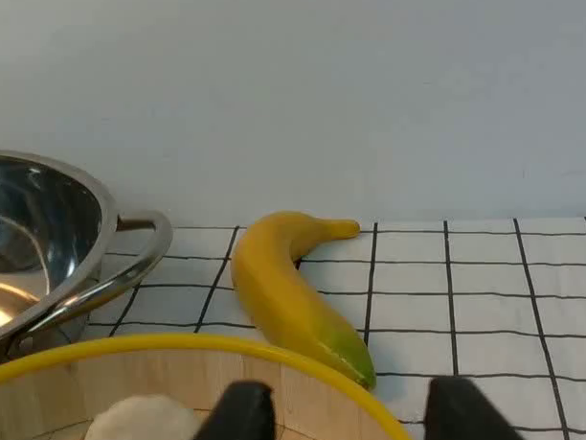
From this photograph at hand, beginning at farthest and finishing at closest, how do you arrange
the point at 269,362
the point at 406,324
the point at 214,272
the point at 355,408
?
the point at 214,272 > the point at 406,324 > the point at 269,362 > the point at 355,408

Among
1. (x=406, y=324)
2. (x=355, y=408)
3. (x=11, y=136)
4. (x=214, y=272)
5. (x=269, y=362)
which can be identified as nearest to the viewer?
(x=355, y=408)

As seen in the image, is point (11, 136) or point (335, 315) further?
point (11, 136)

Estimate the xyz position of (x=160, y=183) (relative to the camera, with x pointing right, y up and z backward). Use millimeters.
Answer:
(-92, 25, -604)

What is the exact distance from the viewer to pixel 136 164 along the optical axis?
59.8 centimetres

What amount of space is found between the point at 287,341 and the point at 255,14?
0.723ft

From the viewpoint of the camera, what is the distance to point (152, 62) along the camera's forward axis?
56.7 cm

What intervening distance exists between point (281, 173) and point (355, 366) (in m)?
0.205

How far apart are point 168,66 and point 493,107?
214 millimetres

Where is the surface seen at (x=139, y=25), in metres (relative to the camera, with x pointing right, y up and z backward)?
(-0.098, 0.124, -0.557)

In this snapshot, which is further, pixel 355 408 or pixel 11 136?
pixel 11 136

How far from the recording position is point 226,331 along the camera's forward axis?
48.8 centimetres

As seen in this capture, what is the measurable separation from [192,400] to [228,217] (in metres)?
0.215

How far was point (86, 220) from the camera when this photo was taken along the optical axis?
1.601ft

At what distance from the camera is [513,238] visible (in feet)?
1.875

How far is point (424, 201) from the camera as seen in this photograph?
0.598 metres

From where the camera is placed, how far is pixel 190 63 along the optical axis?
566 mm

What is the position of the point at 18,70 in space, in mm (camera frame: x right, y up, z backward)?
(-179, 98, -574)

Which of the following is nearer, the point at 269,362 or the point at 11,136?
the point at 269,362

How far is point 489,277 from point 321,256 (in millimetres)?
108

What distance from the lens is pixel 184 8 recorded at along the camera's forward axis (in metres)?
0.551

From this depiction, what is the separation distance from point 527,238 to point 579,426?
189 millimetres

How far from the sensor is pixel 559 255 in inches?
21.52
